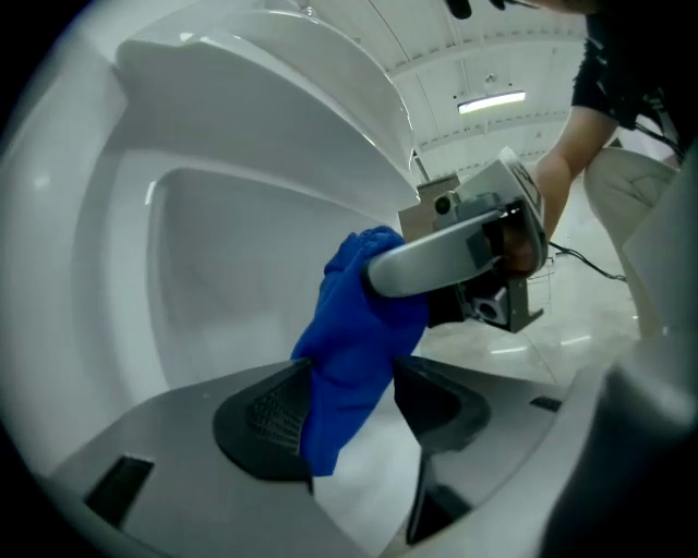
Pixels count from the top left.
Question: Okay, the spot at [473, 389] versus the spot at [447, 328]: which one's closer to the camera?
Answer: spot at [473, 389]

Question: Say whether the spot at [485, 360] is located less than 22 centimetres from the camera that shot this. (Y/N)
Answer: N.

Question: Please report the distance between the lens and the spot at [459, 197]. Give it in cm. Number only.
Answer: 14

